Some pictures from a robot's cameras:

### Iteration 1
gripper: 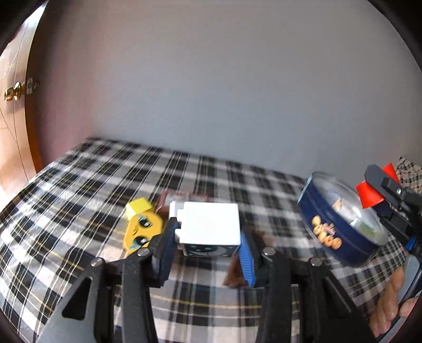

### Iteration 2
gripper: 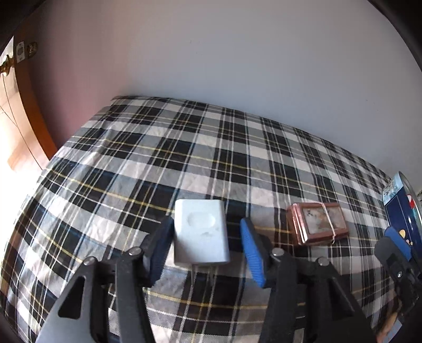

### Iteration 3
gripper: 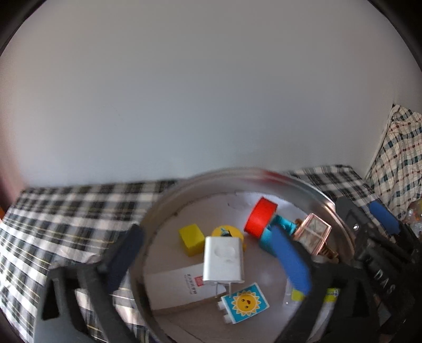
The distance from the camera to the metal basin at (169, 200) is 20.7 centimetres.
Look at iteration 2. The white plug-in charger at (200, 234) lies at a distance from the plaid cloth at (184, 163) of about 8.9 centimetres.
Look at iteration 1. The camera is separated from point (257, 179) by 37.8 centimetres.
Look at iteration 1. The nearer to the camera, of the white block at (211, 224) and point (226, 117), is the white block at (211, 224).
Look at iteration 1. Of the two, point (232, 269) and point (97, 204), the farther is point (97, 204).
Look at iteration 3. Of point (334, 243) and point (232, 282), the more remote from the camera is point (334, 243).
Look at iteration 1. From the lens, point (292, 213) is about 29.1 centimetres away.
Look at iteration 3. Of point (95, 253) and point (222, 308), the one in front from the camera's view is point (222, 308).
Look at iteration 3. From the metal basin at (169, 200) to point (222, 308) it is 14.5 centimetres.
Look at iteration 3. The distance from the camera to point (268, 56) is 20.6 centimetres.
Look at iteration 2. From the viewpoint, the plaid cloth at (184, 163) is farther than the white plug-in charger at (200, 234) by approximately 6.9 centimetres.
